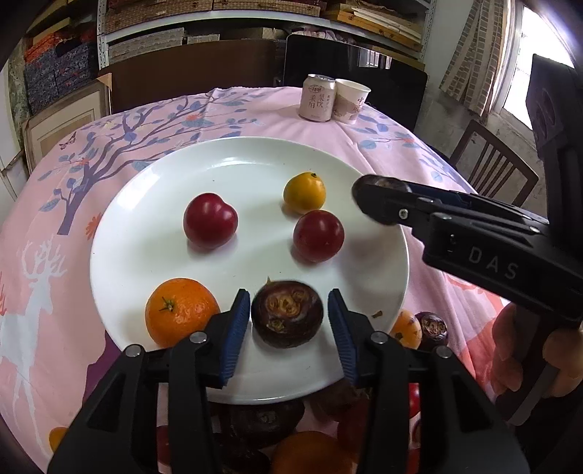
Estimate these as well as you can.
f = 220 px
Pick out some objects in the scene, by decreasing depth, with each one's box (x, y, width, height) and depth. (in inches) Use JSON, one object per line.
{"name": "black television", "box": [283, 34, 144, 97], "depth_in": 39.8}
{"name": "brown wooden chair", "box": [100, 39, 176, 74], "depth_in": 27.1}
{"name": "paper cup", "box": [332, 79, 39, 45], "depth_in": 13.9}
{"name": "pink drink can", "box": [299, 74, 37, 48], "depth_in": 13.5}
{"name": "small yellow citrus fruit", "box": [283, 172, 43, 42], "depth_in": 7.3}
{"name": "white plate", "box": [90, 137, 318, 267], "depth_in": 6.3}

